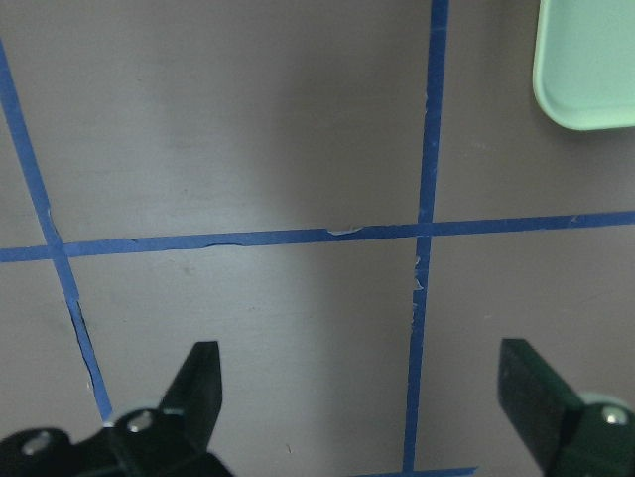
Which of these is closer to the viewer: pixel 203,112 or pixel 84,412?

pixel 203,112

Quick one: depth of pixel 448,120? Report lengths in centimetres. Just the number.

27.8

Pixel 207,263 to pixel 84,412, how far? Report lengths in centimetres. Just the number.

16.7

